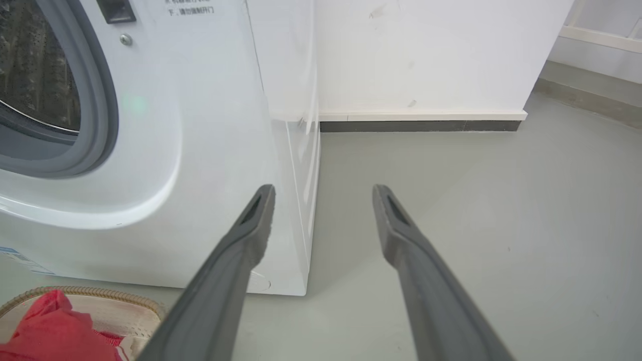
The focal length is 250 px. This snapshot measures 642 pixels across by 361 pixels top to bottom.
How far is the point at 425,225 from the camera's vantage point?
590 mm

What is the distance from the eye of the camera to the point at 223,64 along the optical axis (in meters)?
0.174

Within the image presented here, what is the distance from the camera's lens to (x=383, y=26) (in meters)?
0.676

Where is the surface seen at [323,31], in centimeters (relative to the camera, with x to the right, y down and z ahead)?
(1.1, -41.6, 69.7)

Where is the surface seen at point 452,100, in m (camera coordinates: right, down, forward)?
(0.431, -0.252, 0.793)

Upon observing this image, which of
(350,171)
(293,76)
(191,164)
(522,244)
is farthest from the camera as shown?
(350,171)

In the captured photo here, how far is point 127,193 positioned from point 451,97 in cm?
86.8

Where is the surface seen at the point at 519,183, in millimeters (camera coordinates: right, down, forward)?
(553, 15, 667)

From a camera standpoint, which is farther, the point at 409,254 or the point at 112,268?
the point at 112,268

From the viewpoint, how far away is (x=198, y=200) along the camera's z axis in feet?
0.922

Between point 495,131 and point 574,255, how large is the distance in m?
0.482

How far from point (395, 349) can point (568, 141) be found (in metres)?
0.895

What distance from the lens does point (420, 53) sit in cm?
71.0

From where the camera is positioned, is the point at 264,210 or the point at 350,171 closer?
the point at 264,210

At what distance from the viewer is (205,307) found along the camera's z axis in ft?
0.202

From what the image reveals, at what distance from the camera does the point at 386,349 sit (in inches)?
16.13

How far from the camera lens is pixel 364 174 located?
740 mm

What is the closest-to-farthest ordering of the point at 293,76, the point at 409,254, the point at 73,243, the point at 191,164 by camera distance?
the point at 409,254 → the point at 191,164 → the point at 293,76 → the point at 73,243

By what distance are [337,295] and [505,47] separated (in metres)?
0.798

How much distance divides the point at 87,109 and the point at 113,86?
4.2 cm

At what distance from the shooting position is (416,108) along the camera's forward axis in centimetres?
82.3

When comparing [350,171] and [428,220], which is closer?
[428,220]

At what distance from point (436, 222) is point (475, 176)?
0.224 meters
